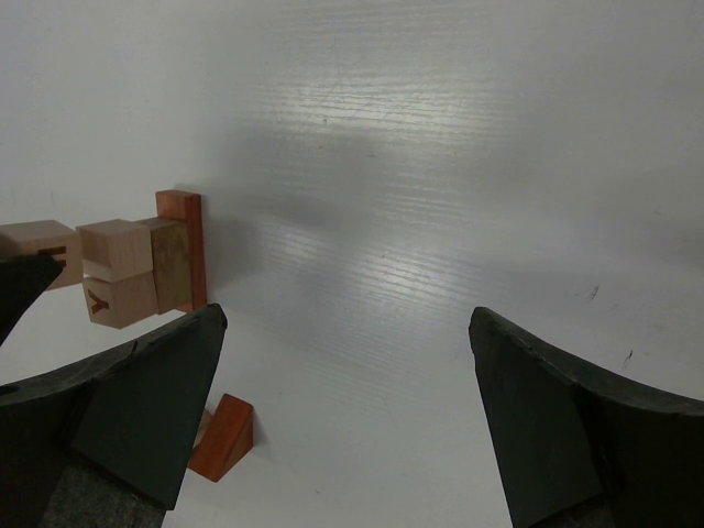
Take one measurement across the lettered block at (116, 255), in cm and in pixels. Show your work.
Actual span ≈ 3.9 cm
Edges: (111, 220), (121, 280)
Apparent span = √((121 - 111)² + (280 - 220)²) = 61 px
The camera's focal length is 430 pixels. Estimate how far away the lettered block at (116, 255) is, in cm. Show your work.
Distance = focal length × actual span / apparent span = 430 × 3.9 / 61 = 27.5 cm
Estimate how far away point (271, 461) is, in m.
0.346
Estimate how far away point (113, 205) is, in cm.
35.1
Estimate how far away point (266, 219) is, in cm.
28.4
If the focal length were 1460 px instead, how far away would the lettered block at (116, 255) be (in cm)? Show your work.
Distance = focal length × actual span / apparent span = 1460 × 3.9 / 61 = 93.3 cm
